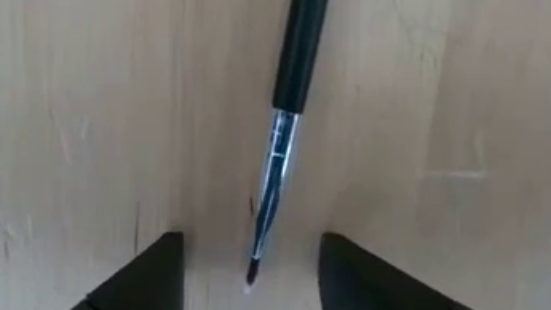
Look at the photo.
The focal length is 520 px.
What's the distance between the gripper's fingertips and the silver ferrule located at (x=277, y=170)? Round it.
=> It measures 3 centimeters.
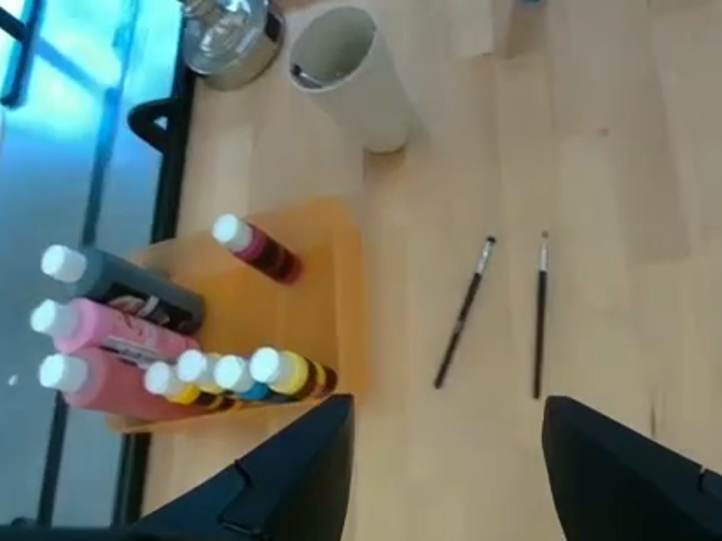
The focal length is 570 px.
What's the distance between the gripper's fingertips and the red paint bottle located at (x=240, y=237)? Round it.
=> It measures 42 centimeters.
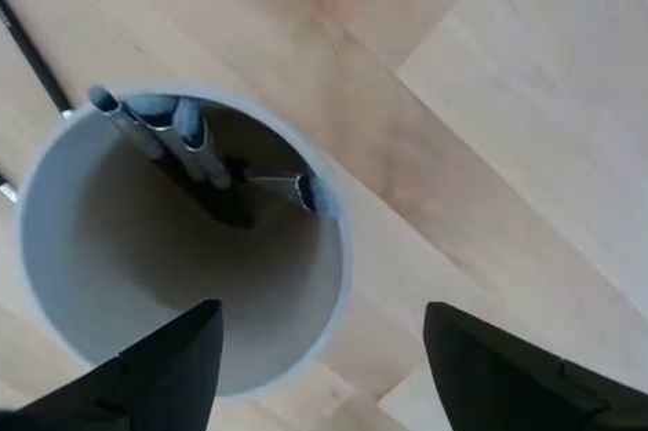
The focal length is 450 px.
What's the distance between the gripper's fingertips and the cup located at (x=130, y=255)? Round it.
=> It measures 8 centimeters.
